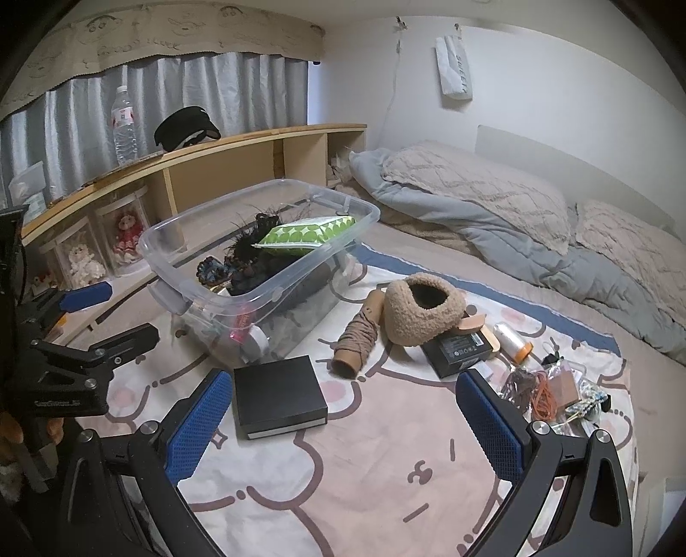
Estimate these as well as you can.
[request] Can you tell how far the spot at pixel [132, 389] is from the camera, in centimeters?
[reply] 31.4 centimeters.
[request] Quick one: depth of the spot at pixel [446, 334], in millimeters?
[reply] 416 millimeters.
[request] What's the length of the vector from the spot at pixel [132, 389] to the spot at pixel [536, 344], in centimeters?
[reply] 75.8 centimeters.
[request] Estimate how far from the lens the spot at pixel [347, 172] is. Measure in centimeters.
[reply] 103.1 centimeters.
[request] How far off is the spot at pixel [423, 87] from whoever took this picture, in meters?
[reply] 0.906 meters.
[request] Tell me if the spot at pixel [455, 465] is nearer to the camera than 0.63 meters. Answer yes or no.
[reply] Yes.
